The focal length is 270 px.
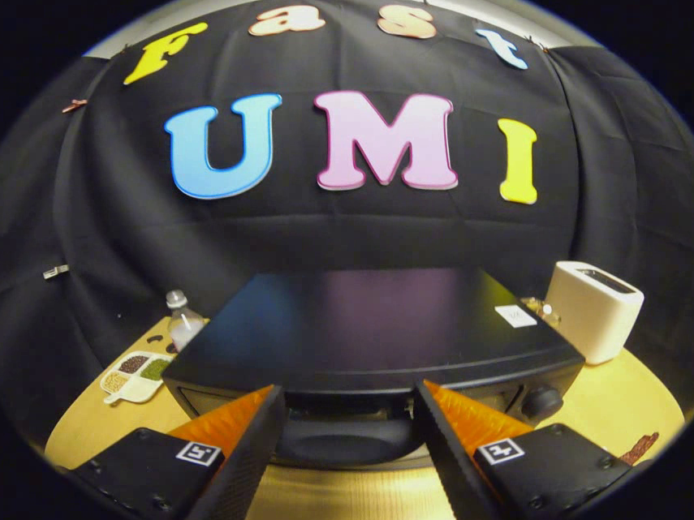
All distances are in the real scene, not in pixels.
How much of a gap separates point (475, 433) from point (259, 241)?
0.649m

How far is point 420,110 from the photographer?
572 millimetres

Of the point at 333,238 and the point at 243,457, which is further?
the point at 333,238

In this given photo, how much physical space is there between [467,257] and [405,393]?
63.9cm

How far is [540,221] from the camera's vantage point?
0.689m

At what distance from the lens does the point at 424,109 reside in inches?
22.48

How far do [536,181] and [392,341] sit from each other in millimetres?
819

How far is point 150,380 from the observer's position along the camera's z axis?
1.070 ft

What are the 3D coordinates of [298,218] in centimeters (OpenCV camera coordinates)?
(-11.9, -11.8, 64.0)

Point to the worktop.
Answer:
(342, 506)

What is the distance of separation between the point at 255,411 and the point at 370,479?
21.2 cm

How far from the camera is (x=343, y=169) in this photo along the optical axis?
0.612 metres

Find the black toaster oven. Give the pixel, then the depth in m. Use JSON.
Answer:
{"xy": [365, 328], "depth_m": 0.207}

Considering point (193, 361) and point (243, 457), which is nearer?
point (243, 457)

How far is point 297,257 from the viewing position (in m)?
0.667

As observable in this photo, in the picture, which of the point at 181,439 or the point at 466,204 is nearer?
the point at 181,439

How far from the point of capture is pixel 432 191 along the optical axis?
2.088 ft

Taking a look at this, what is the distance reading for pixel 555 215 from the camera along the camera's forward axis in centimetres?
69.1

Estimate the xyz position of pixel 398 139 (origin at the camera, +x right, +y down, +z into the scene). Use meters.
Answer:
(0.125, -0.349, 0.593)
